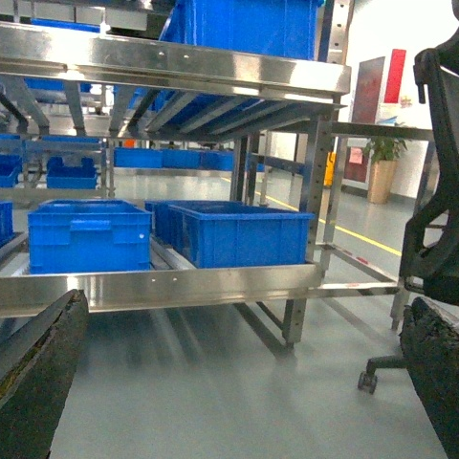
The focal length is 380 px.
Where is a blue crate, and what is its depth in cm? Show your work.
Location: (97, 234)
Edges: (30, 238), (148, 234)
Size in the image = √((148 - 30)² + (238 - 234)²) = 118 px
Physical size ≈ 30.2 cm
Depth = focal length · physical size / size in the image = 380 · 30.2 / 118 = 97.3 cm
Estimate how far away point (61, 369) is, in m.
0.086
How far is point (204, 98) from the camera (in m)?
1.167
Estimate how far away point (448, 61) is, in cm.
98.0
